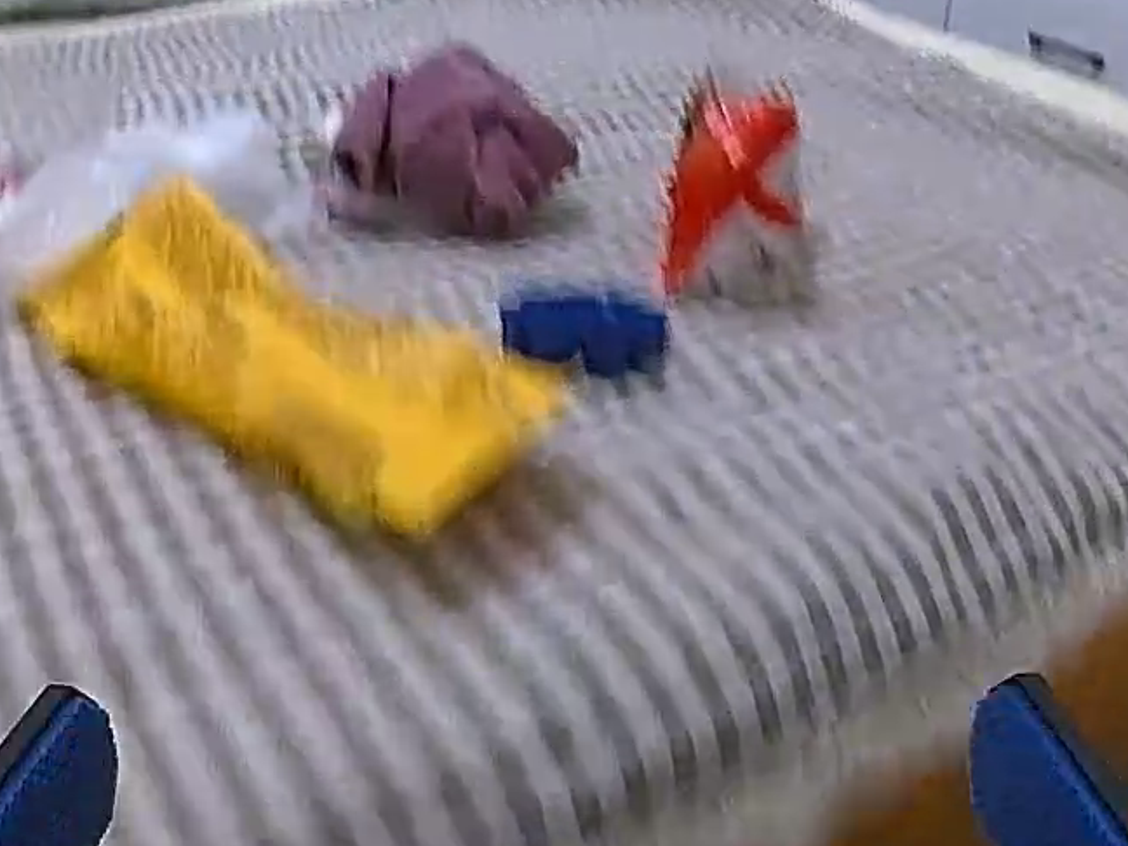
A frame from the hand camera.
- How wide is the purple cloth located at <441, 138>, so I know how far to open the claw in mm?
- 92 mm
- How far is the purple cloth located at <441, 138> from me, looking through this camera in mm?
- 439 mm
